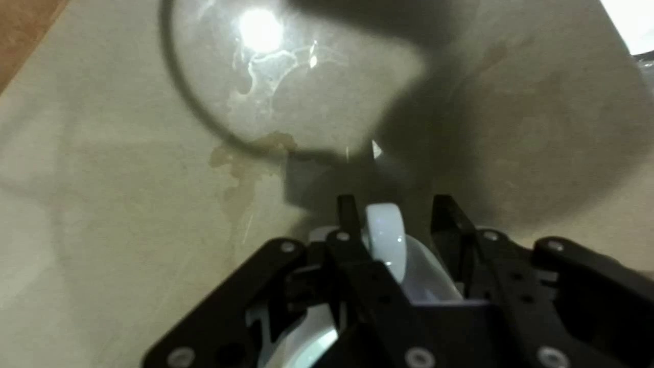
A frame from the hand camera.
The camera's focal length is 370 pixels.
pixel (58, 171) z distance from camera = 7 inches
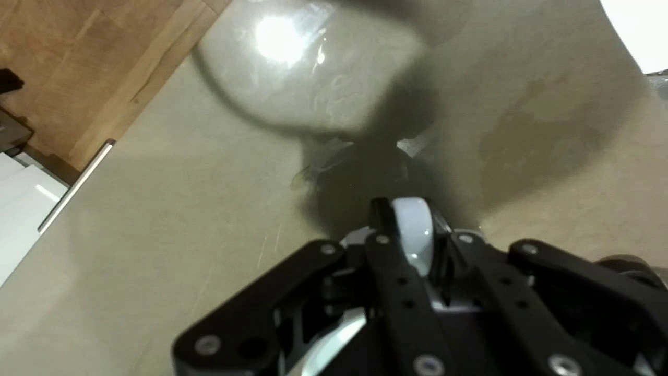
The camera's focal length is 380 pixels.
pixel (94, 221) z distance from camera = 9 inches
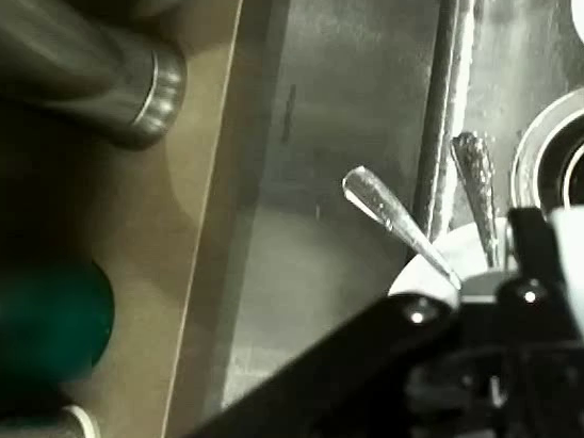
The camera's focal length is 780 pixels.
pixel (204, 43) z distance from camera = 16 inches
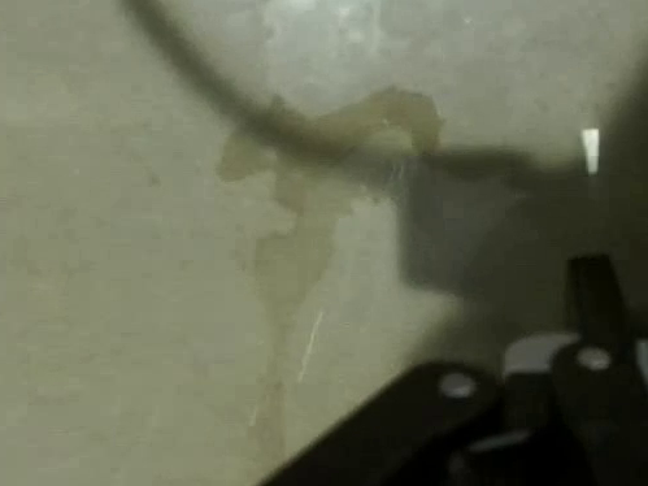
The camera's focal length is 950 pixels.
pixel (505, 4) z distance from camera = 7 inches
